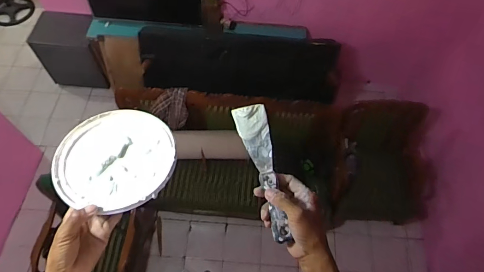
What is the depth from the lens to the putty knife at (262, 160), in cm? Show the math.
Edge pixels: (246, 105), (291, 241)
Real span across the view: about 21.1 cm
Span in the image = sqrt((291 - 246)^2 + (241 - 105)^2) = 143 px
Focal length: about 350 px
Distance = focal length * real span / span in the image = 350 * 21.1 / 143 = 51.6 cm
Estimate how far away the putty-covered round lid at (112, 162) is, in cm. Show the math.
Edge pixels: (51, 162), (176, 162)
Real span across the view: about 19.4 cm
Span in the image = 176 - 51 = 125 px
Distance = focal length * real span / span in the image = 350 * 19.4 / 125 = 54.3 cm
